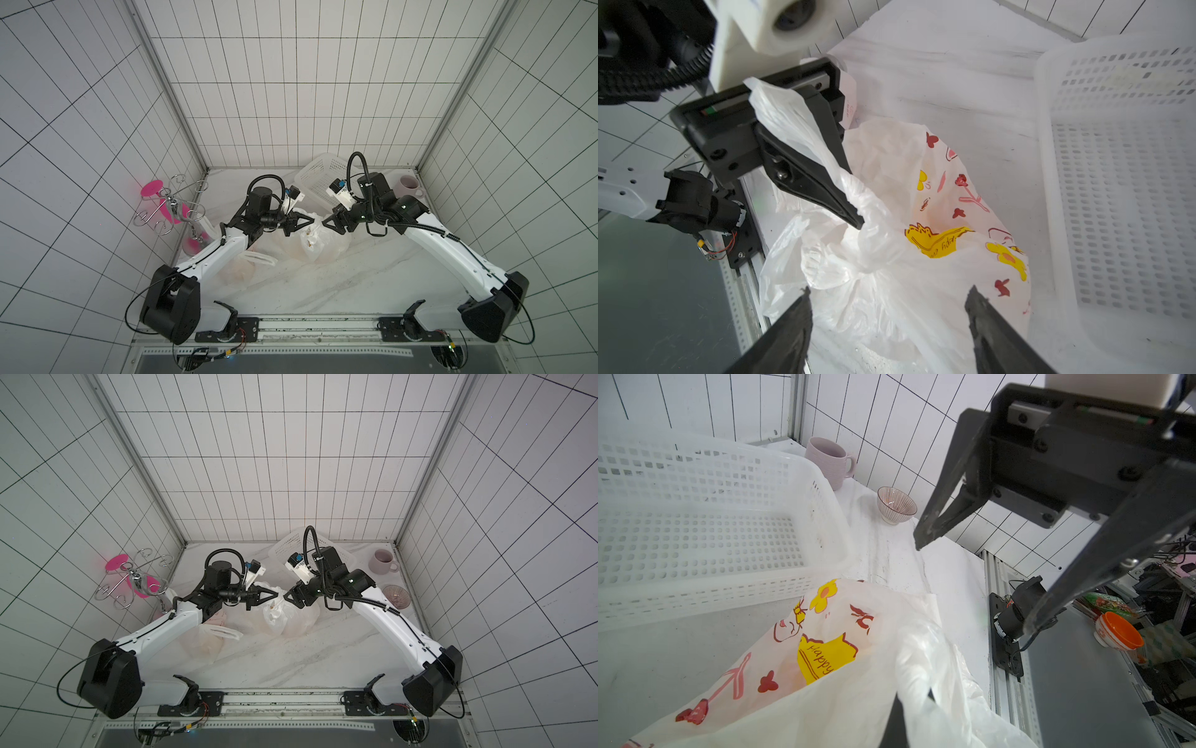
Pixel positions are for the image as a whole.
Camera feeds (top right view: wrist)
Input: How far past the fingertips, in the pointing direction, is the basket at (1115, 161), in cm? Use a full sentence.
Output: Moving straight along its axis, the tool tip reaches the level of the basket at (1115, 161) after 24.6 centimetres.
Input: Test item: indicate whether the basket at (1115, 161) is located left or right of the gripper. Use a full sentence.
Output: From the hand's current position, the basket at (1115, 161) is to the right.
